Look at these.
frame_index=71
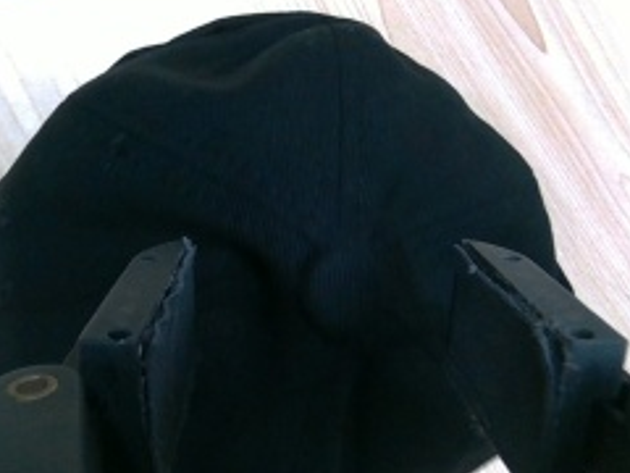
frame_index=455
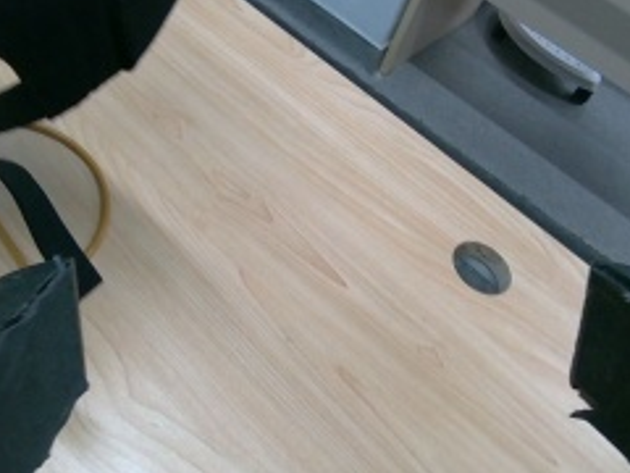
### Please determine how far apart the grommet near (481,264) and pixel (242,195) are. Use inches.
7.7

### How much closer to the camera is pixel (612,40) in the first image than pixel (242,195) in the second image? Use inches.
6.5

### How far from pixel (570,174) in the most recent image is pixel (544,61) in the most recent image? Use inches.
16.9

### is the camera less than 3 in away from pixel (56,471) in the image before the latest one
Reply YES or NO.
YES

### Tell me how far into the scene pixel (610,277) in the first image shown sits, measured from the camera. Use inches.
10.0

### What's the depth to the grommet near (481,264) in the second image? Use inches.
18.1

